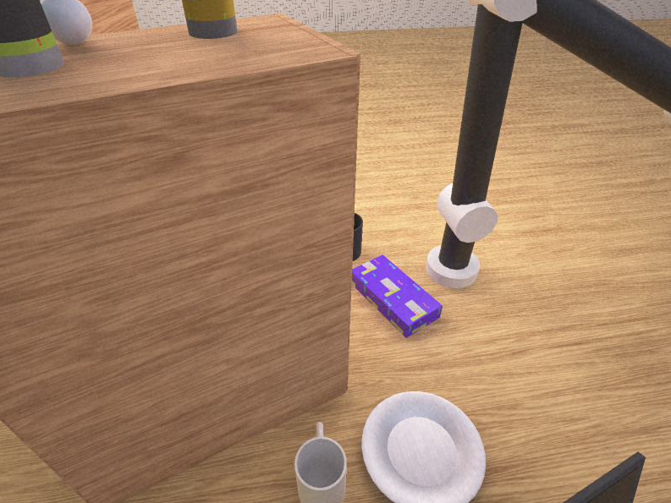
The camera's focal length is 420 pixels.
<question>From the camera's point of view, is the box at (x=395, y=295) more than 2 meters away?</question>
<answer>no</answer>
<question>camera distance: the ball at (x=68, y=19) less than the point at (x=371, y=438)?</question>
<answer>yes</answer>
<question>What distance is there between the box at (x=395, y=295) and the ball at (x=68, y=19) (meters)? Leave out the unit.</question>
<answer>0.647</answer>
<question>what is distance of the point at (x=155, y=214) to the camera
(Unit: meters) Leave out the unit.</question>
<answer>0.355</answer>
